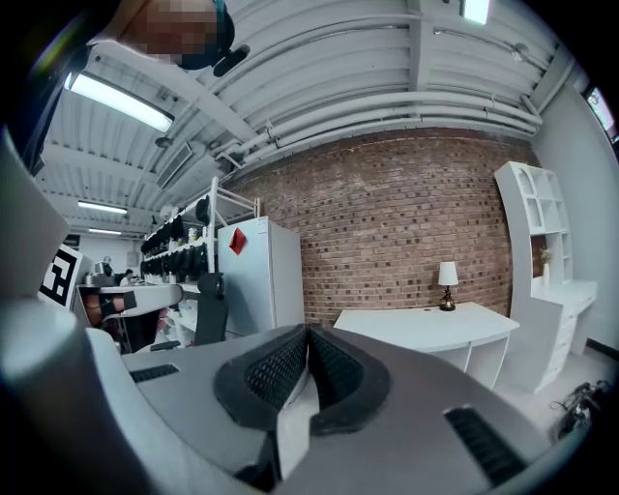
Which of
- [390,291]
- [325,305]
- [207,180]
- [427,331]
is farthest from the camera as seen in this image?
[207,180]

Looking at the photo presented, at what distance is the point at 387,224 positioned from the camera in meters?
1.21

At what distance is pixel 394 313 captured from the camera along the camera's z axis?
106.2 centimetres

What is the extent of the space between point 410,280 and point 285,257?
42.29 inches

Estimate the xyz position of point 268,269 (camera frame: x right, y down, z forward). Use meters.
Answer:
(-0.265, 0.116, 0.880)

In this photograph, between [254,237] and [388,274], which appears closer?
[254,237]

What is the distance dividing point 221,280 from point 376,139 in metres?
1.96

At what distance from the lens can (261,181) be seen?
1700mm

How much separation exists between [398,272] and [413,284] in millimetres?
173

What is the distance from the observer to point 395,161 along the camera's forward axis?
119.3 cm

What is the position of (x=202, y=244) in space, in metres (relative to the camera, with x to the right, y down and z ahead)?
(-0.890, -0.053, 1.039)

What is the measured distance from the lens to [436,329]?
69.2 cm

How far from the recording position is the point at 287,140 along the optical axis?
1315 millimetres

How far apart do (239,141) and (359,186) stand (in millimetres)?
1469

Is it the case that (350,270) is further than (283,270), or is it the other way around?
(350,270)

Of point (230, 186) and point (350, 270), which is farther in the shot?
point (230, 186)

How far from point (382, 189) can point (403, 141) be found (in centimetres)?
63.4

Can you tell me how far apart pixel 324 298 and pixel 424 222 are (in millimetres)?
1150

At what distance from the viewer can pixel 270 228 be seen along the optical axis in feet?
3.07

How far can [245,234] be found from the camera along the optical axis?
3.112 feet

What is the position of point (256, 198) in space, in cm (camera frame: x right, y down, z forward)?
(-63.1, -60.2, 158.5)

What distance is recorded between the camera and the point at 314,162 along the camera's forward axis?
1471mm

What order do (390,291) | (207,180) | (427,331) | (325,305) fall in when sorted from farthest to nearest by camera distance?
(207,180)
(325,305)
(390,291)
(427,331)
